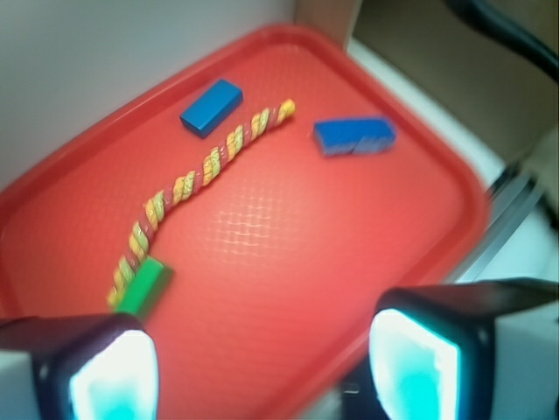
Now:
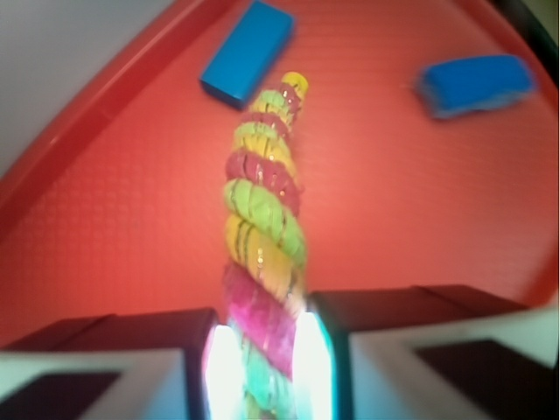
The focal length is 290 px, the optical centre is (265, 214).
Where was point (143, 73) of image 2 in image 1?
[148, 110]
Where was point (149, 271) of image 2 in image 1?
[123, 228]
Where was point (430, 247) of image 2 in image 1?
[312, 235]
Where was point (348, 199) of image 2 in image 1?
[260, 198]
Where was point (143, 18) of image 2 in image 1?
[153, 80]
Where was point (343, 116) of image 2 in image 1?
[264, 149]
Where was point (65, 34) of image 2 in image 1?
[105, 81]
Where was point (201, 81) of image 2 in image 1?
[181, 118]
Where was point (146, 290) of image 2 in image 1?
[119, 240]
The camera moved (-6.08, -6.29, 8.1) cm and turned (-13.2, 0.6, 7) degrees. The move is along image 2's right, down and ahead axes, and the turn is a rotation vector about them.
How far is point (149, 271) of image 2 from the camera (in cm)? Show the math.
In image 1: (123, 228)
Lens distortion: small
With the camera's turn undone = (123, 228) rotated by (13.2, -0.6, -7) degrees = (117, 178)
Parallax in y = 178 - 271 = -93 px
Pixels from centre = 178 - 214 = -36 px
Depth = (focal length × move down - pixels from centre × move ahead) / parallax = (290 × (-6.29) - (-36) × 8.1) / (-93) = (-1824.1 - (-291.6)) / (-93) = -1532.5 / (-93) = 16.5 cm
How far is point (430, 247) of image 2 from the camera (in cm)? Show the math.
In image 1: (312, 235)
Lens distortion: small
With the camera's turn undone = (312, 235) rotated by (13.2, -0.6, -7) degrees = (308, 162)
Parallax in x = 308 - 430 = -122 px
Pixels from centre = 308 - 265 = 43 px
Depth = (focal length × move right - pixels from centre × move ahead) / parallax = (290 × (-6.08) - 43 × 8.1) / (-122) = (-1763.2 - 348.3) / (-122) = -2111.5 / (-122) = 17.3 cm
